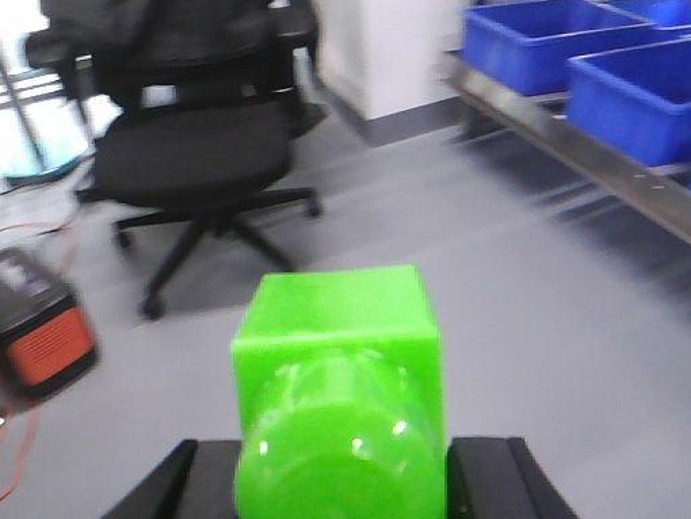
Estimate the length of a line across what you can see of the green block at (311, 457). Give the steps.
True size ≈ 3.1 cm
Edge pixels: (239, 459), (446, 455)
Apparent size = √((446 − 239)² + (459 − 455)²) = 207 px
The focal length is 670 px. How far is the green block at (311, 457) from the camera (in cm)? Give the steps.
Distance = focal length × true size / apparent size = 670 × 3.1 / 207 = 10.0 cm
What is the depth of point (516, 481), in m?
0.099
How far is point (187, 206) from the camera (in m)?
1.624
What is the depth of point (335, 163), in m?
2.363
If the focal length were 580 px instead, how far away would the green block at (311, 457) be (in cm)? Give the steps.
Distance = focal length × true size / apparent size = 580 × 3.1 / 207 = 8.7 cm
